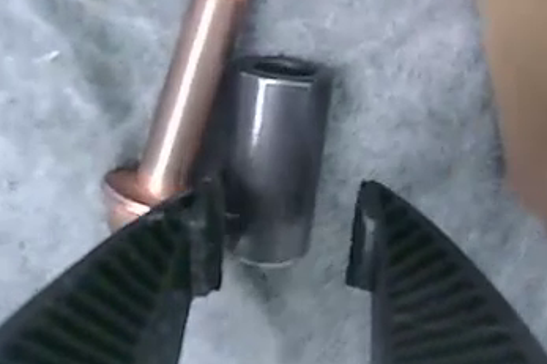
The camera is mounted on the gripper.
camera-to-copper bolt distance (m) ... 0.124
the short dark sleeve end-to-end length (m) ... 0.039
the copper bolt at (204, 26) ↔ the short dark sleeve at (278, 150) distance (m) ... 0.025
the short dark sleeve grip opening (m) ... 0.017
